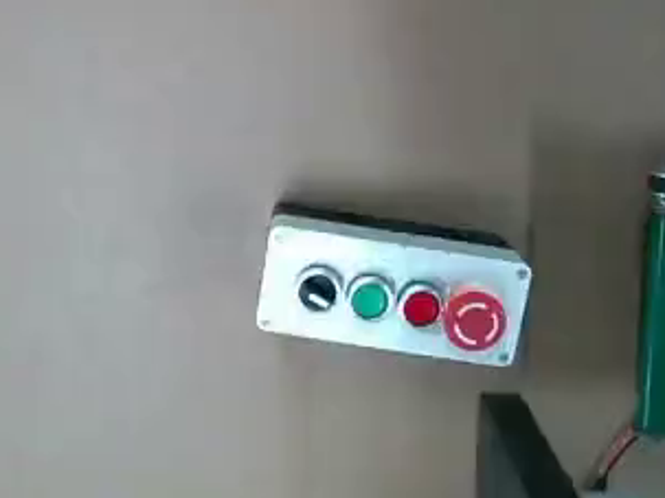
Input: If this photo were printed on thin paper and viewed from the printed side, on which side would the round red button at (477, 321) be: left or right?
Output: Right.
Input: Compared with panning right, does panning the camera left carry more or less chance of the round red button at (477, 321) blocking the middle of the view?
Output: Less.
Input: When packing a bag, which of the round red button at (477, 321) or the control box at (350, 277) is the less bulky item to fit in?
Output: The round red button.
